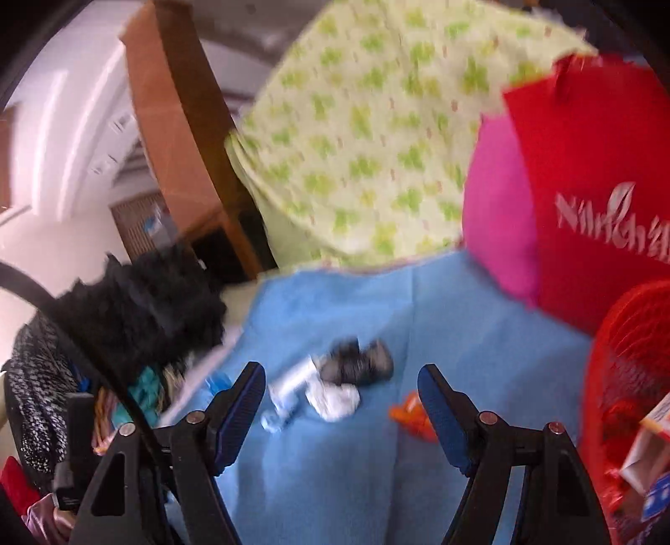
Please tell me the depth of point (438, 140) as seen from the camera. 72.6 centimetres or so.
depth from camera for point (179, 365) That's 68.4 centimetres.
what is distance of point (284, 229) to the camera Roughly 113.1 centimetres from the viewpoint.
